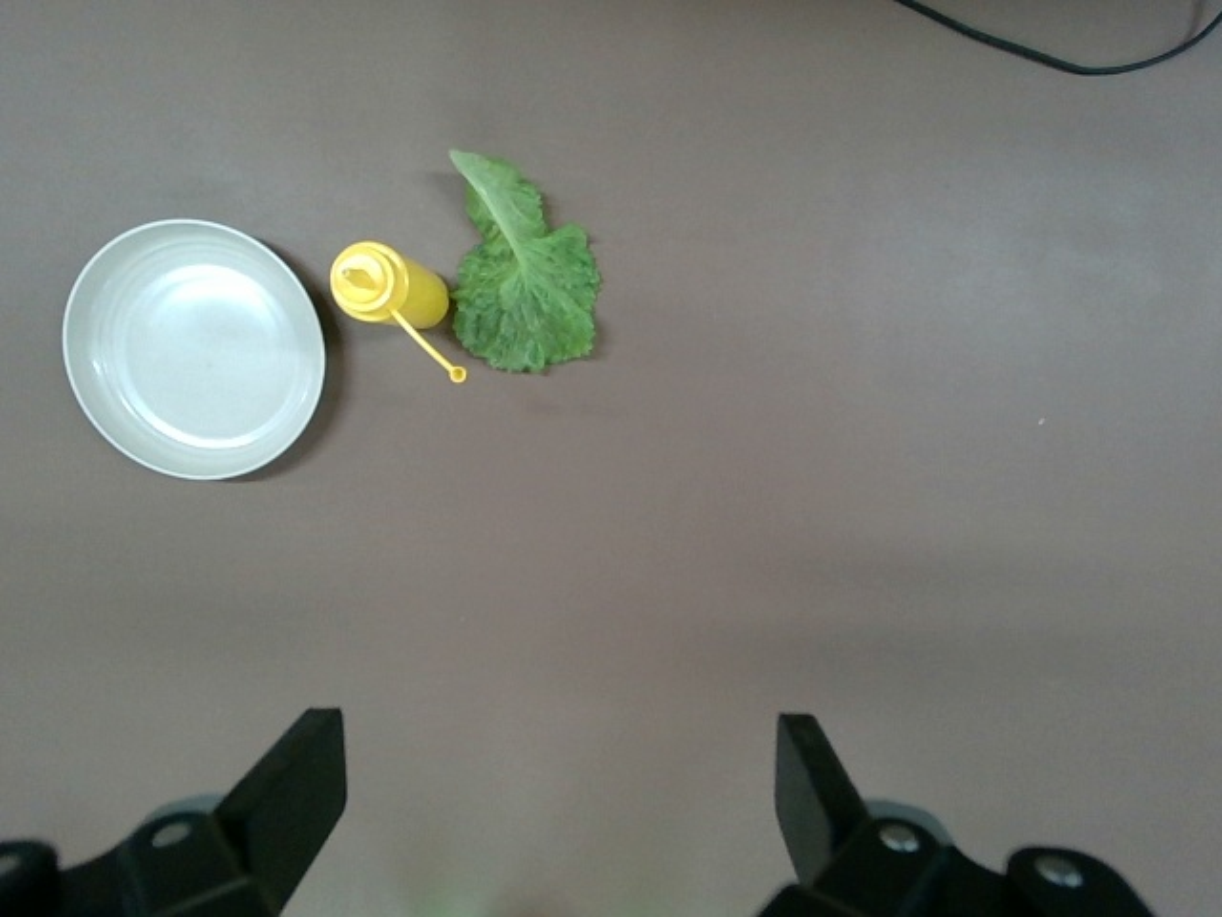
**Is the cream-white plate at (193, 333) neither left of the centre nor in the exact middle of the photo?**
no

**Would a person facing the camera need to reach to their left to get the yellow squeeze bottle at (379, 285)?**
no

